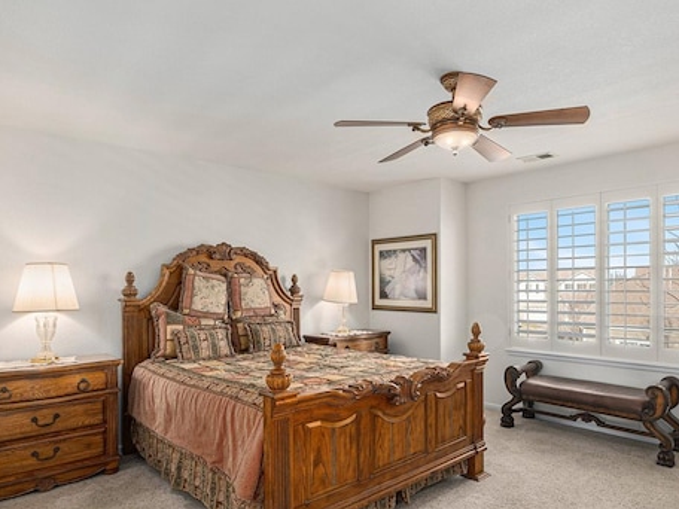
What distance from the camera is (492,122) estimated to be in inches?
100.0

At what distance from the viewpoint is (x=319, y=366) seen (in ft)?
11.8

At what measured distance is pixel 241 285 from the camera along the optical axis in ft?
15.4

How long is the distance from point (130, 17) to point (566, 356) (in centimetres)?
449

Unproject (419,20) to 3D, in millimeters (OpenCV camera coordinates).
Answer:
(363, -1054, 2168)

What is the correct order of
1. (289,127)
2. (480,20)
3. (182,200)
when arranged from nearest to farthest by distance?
(480,20), (289,127), (182,200)

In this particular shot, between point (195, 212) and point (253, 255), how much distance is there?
2.31 feet

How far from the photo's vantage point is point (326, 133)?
3829mm

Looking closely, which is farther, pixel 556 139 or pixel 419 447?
pixel 556 139

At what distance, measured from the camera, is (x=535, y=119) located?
246 centimetres

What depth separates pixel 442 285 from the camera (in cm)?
529

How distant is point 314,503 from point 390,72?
2.37 m

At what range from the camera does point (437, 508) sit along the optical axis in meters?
2.93

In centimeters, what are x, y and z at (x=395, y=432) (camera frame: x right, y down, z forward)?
(35, 110, 290)

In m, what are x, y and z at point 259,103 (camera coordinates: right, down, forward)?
(-0.52, -1.00, 3.24)

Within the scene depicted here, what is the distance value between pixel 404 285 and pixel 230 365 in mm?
2598

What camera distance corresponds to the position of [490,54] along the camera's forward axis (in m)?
2.47

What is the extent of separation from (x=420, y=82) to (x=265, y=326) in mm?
2661

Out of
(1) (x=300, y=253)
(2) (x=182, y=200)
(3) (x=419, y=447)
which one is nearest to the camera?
(3) (x=419, y=447)

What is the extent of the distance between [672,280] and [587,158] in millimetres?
1371

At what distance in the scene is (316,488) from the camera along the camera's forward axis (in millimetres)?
2486

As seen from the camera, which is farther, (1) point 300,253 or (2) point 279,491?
(1) point 300,253

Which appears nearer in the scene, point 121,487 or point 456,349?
point 121,487
